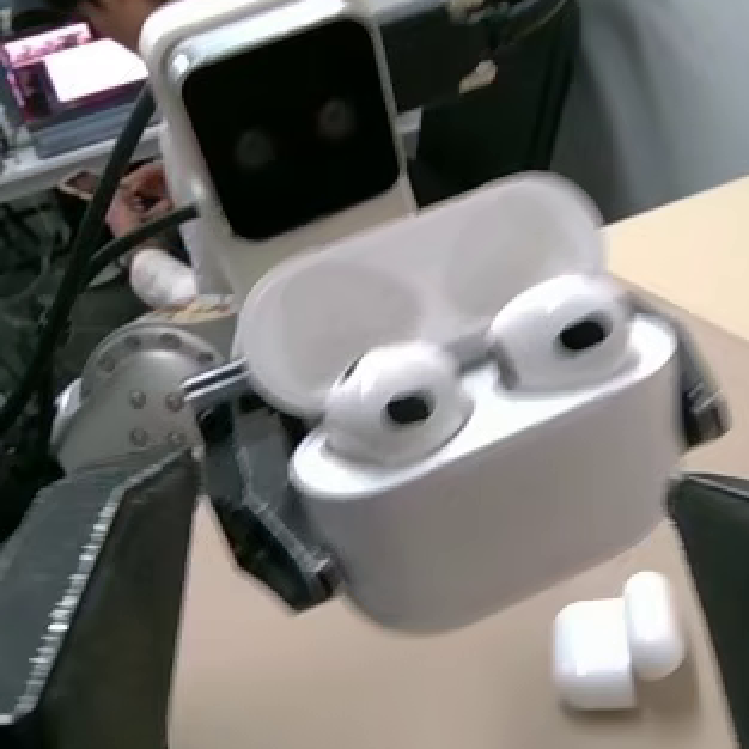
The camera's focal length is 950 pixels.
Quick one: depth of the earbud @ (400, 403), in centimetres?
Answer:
12 centimetres, roughly.
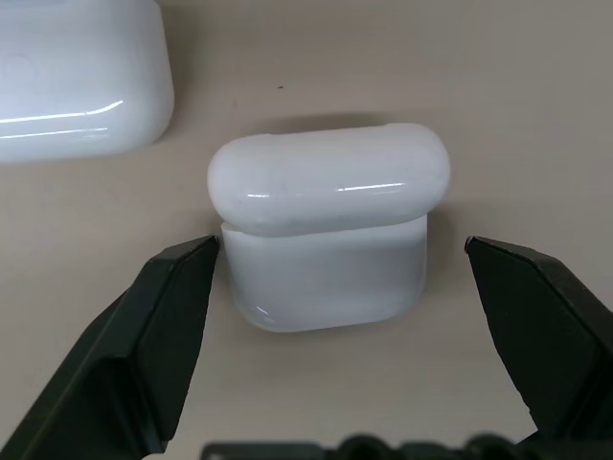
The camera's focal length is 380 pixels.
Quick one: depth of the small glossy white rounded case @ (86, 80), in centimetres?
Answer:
7 centimetres, roughly.
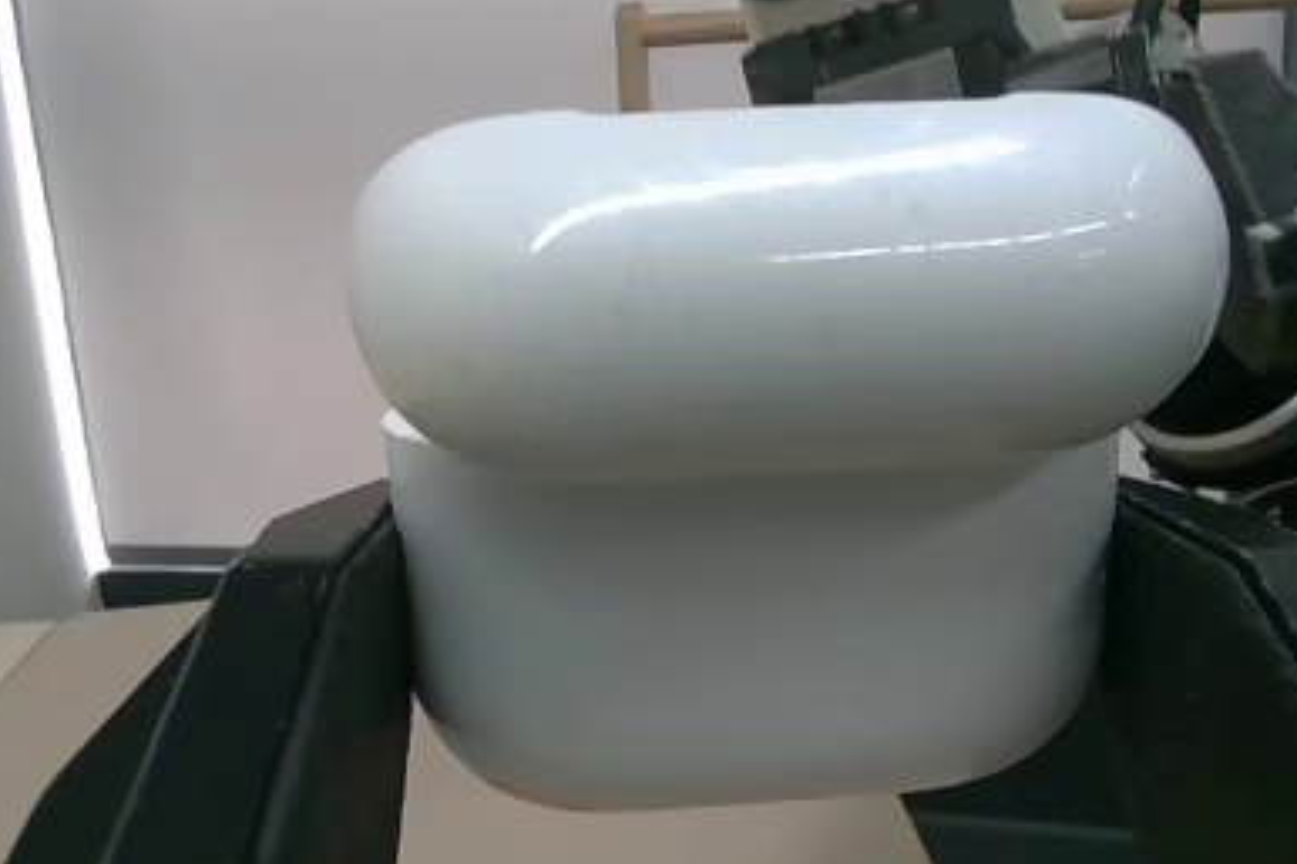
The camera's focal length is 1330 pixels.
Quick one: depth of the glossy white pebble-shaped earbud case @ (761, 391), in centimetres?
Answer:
8 centimetres, roughly.
